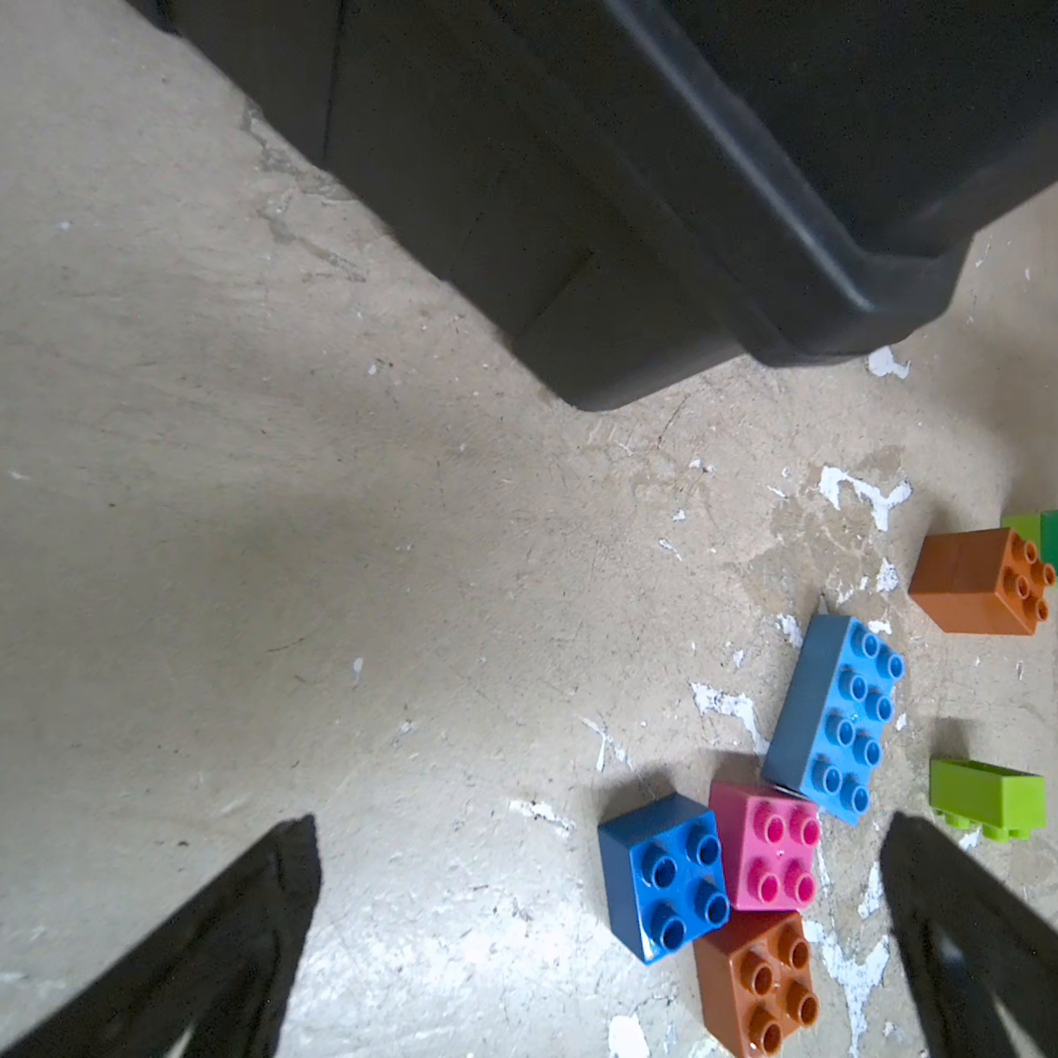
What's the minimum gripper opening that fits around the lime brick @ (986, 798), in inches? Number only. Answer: 1.0
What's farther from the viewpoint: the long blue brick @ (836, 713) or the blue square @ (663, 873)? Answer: long blue brick
